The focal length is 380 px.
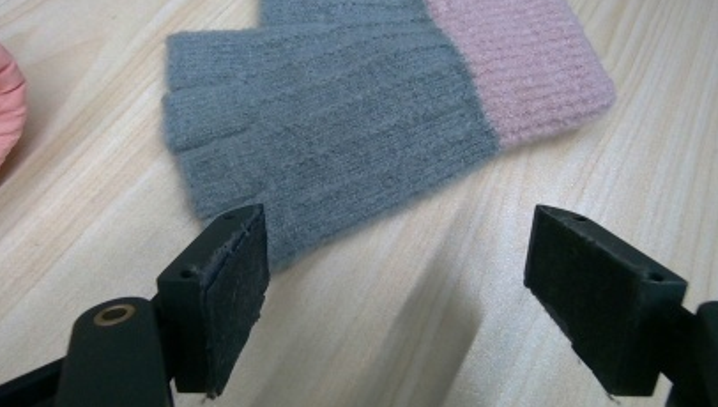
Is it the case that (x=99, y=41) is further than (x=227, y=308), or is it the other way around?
(x=99, y=41)

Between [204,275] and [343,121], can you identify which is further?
[343,121]

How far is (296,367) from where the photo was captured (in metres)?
0.11

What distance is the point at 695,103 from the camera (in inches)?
6.22

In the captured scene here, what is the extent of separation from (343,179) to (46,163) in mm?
94

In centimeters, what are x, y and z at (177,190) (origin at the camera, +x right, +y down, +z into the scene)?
(-5.8, -0.4, 12.2)

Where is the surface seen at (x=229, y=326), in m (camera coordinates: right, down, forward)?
(-0.024, 0.023, 0.071)

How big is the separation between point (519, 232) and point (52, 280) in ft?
0.47

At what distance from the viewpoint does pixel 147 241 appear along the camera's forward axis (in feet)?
0.38

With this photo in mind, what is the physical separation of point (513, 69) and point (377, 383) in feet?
0.39

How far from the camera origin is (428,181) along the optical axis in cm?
13.0

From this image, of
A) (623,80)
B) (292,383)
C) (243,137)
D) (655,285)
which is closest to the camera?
(655,285)

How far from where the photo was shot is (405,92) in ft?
0.44

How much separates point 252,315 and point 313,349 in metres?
0.03

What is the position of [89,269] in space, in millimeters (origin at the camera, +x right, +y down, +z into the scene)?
(-78, 19, 111)

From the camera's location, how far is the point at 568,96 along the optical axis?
14.1 cm

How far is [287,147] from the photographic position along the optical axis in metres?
0.13

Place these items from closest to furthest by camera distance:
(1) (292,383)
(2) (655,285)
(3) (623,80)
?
1. (2) (655,285)
2. (1) (292,383)
3. (3) (623,80)

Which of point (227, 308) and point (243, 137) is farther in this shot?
point (243, 137)

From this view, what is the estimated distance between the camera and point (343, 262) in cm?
11.8

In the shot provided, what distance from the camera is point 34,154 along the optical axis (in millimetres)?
122

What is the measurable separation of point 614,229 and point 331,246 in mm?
99

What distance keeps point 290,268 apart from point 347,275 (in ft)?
0.06
